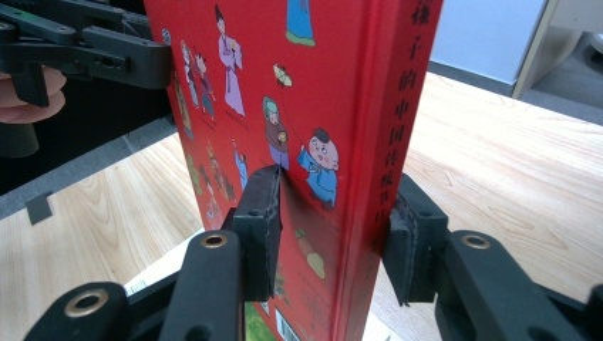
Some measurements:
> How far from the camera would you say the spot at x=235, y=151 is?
13.4 centimeters.
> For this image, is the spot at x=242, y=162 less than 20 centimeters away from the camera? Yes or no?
Yes.
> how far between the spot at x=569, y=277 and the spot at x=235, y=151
26.3 centimeters.
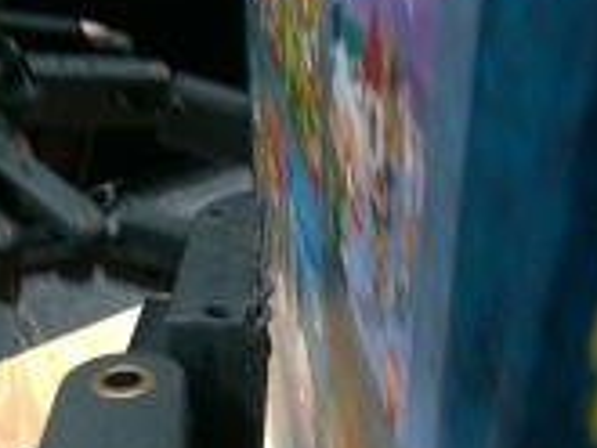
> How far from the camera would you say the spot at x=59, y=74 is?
24.7 centimeters.
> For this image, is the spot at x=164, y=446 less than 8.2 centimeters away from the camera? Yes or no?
Yes.
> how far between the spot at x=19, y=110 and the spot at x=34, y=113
0.7 centimeters.
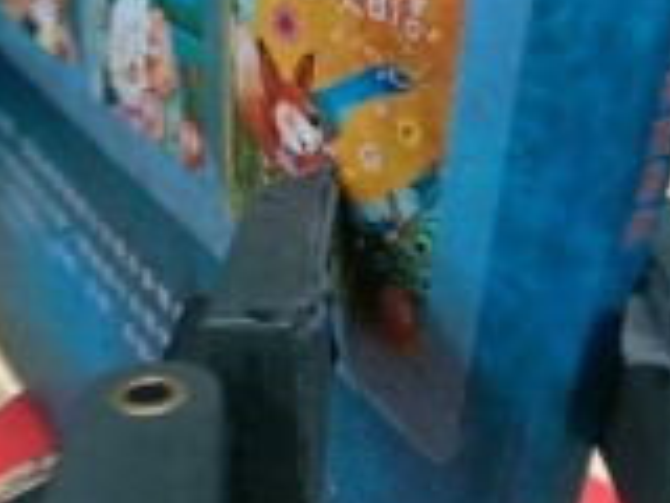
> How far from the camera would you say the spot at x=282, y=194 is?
9.3 centimeters.
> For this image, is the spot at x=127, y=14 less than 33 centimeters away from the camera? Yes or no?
Yes.
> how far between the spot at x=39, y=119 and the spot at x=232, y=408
14.2 centimeters.
